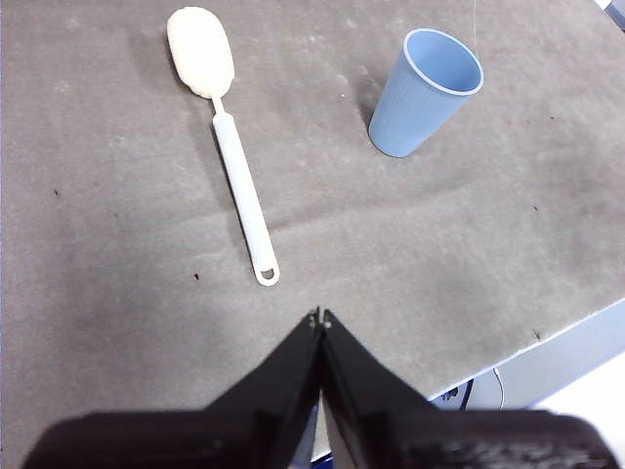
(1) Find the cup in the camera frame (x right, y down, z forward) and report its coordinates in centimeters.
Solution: (8.8, -11.8, 40.9)
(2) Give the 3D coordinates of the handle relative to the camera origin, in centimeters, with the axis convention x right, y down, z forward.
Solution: (-6.1, -3.0, 37.0)
